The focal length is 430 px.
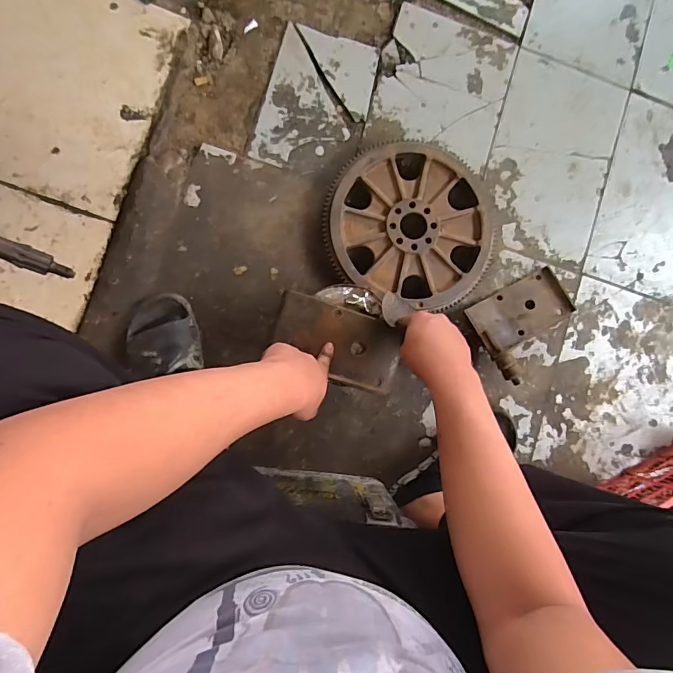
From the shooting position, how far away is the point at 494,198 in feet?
2.714

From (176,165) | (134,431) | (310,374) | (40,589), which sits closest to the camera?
(40,589)

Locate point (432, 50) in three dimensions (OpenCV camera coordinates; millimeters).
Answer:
(178, -533, 804)

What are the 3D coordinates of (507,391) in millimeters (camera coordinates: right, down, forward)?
(328, 106, 831)

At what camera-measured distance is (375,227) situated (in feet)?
2.506

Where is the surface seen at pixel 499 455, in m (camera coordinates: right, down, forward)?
(0.165, 0.121, 0.438)

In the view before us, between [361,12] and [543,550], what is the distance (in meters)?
0.885

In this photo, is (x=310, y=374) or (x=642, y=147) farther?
(x=642, y=147)

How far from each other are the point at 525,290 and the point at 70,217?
828 mm

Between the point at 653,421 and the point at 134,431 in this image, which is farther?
the point at 653,421

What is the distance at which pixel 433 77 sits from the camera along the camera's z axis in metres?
0.804

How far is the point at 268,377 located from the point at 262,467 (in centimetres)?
39.2

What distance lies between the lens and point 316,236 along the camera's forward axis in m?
0.789

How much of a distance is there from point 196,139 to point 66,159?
21.8 centimetres

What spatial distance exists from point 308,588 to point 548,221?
78.0cm

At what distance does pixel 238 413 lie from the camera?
0.366m

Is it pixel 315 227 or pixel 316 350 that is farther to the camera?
pixel 315 227

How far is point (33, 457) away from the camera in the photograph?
0.772 ft

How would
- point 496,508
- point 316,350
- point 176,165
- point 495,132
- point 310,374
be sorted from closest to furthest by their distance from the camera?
1. point 496,508
2. point 310,374
3. point 316,350
4. point 176,165
5. point 495,132

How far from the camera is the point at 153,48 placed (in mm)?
741

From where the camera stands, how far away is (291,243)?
781 millimetres

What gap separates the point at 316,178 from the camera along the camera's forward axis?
78.5 centimetres

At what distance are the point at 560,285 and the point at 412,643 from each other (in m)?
0.695
